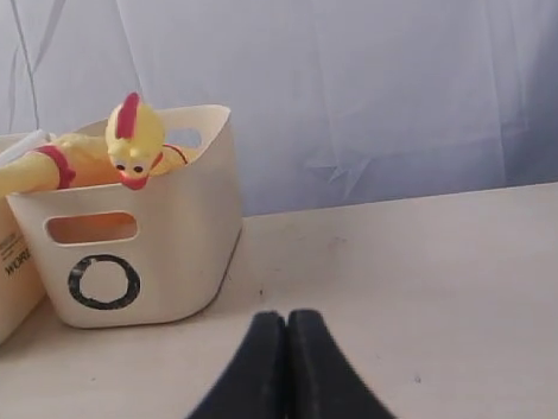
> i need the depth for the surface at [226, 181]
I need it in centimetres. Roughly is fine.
60
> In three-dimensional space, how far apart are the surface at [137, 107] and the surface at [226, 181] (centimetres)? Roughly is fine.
23
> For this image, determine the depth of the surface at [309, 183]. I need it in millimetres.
841
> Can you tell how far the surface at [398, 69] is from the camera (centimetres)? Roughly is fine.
76
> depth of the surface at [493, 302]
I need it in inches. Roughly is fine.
19
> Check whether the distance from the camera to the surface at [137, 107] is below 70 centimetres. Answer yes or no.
Yes.
